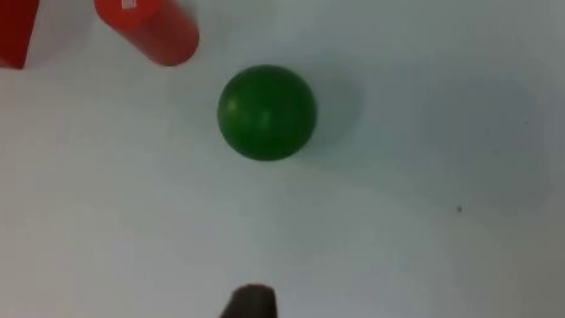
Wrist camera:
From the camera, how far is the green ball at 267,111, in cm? 31.9 cm
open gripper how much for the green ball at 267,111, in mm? 44 mm
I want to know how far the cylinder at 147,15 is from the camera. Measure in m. 0.312 m
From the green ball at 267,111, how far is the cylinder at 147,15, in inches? 2.5 in
